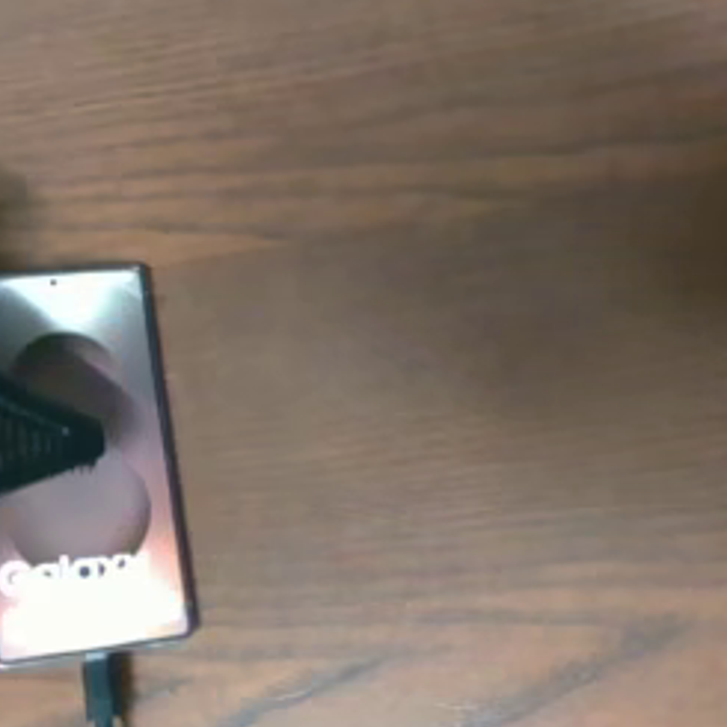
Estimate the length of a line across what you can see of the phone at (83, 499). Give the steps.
Actual size ≈ 16.8 cm
Opposite edges: (64, 270), (96, 652)
Size in pixels = √((96 - 64)² + (652 - 270)²) = 383 px
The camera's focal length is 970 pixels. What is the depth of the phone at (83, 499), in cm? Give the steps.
Depth = focal length × actual size / size in pixels = 970 × 16.8 / 383 = 42.5 cm
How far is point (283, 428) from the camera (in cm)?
40.0
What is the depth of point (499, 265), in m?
0.402
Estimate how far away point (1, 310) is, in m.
0.426
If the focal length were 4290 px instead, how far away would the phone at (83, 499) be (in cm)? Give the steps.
Depth = focal length × actual size / size in pixels = 4290 × 16.8 / 383 = 188.2 cm
